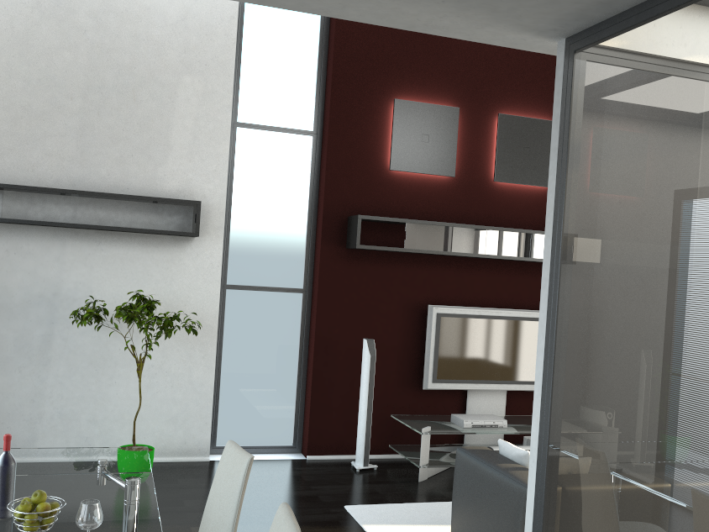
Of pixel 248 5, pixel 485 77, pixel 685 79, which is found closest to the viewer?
pixel 685 79

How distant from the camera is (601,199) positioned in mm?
2476

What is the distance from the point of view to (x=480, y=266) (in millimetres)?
7427

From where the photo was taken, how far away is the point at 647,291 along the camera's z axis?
88.2 inches

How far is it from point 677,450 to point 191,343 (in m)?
5.07

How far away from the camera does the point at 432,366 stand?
7.08 metres

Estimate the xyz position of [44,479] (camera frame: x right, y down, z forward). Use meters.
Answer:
(-1.44, 0.99, 3.44)

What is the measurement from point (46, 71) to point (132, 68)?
2.25 ft

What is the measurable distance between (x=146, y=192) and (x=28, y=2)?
70.2 inches

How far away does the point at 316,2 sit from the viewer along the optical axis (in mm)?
2520

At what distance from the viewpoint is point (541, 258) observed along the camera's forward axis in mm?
7295

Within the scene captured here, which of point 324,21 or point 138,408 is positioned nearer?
point 138,408

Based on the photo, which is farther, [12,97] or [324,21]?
[324,21]

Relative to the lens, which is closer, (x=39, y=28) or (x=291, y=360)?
(x=39, y=28)

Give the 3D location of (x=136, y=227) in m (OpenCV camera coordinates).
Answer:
(-1.79, -0.32, 6.12)

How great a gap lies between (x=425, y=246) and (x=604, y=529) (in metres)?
4.68

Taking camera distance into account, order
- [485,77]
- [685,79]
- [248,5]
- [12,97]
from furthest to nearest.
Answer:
1. [485,77]
2. [248,5]
3. [12,97]
4. [685,79]

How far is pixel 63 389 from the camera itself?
20.5 feet

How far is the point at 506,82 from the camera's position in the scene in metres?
7.47

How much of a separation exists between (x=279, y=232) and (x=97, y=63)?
7.04ft

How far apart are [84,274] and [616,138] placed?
4995 mm

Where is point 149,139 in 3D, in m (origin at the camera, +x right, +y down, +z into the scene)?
(-1.77, -1.09, 6.43)

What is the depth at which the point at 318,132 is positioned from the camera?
710 centimetres
